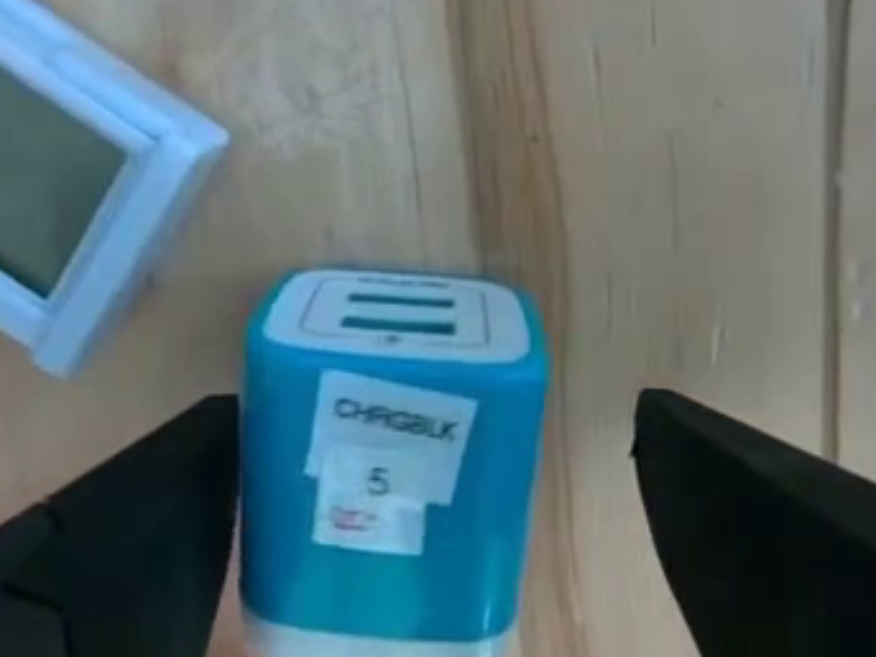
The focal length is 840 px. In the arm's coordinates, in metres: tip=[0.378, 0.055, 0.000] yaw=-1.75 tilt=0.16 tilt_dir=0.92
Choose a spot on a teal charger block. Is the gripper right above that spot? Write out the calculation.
Teal charger block: pixel (386, 481)
Spot straight below the gripper: (457, 435)
Error right in the image ≈ -0.006 m
Error up in the image ≈ 0.005 m (measured parallel to the ground, though from here the point appears below the landing spot)
Image right, in the arm's axes = (cos(yaw), sin(yaw)) = (cos(-1.75), sin(-1.75)) = (-0.178, -0.984)
Image up, in the arm's axes = (-sin(yaw), cos(yaw)) = (0.984, -0.178)
Move = error right × image right + error up × image up = -0.006 × (-0.178, -0.984) + 0.005 × (0.984, -0.178) = (0.006, 0.005) m
New position = tip + move = (0.378, 0.055) + (0.006, 0.005) = (0.384, 0.060) m
Distance to move = √(0.006² + 0.005²) = 0.008 m
Lined up (within 0.02 m)? 0.008 < 0.02, so yes
